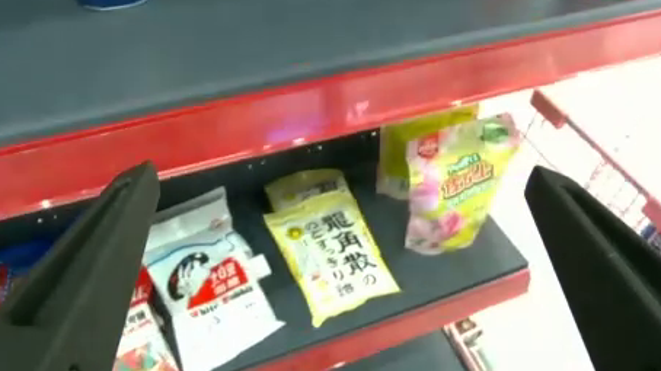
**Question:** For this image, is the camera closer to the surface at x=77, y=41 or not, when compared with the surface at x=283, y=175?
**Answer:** Yes.

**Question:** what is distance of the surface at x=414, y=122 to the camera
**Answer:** 0.691 m.

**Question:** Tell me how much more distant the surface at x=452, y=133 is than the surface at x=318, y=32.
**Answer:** 0.295 m.

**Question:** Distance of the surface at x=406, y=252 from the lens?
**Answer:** 0.721 m.

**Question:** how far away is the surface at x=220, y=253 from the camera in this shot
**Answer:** 0.644 m.

